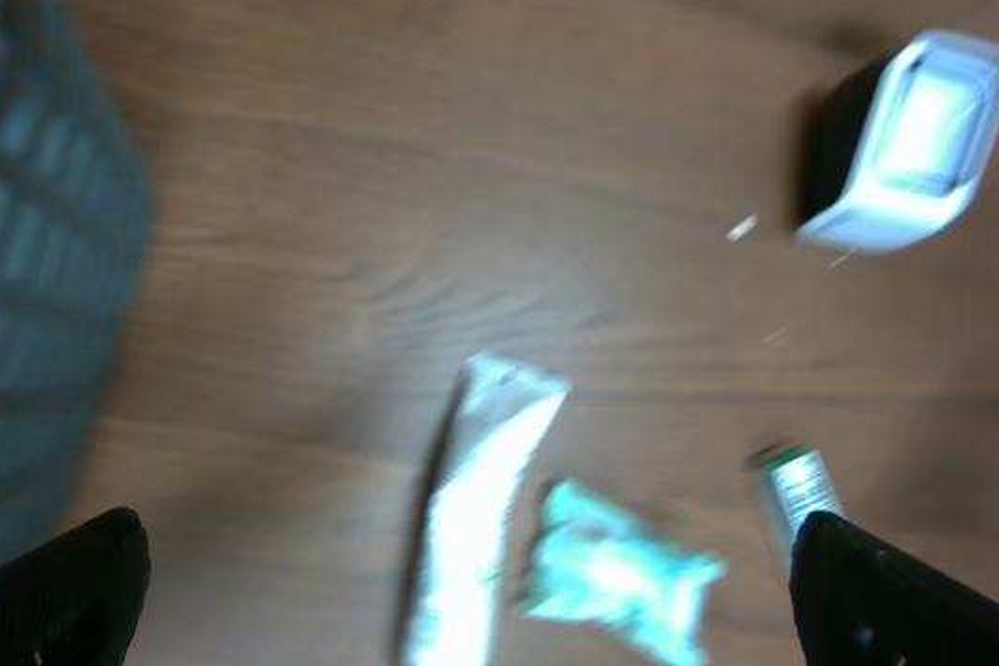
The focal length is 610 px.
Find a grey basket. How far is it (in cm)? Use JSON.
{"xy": [2, 191], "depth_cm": 18.5}
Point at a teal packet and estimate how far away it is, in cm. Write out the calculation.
Location: (615, 580)
Edge pixels: (538, 544), (703, 601)
Span in pixels = sqrt((703 - 538)^2 + (601 - 544)^2) = 175 px
True span: about 10.6 cm
Depth = focal length * true span / span in pixels = 610 * 10.6 / 175 = 36.9 cm
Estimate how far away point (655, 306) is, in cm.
44.2
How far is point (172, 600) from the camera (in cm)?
36.4
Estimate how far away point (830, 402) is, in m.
0.463
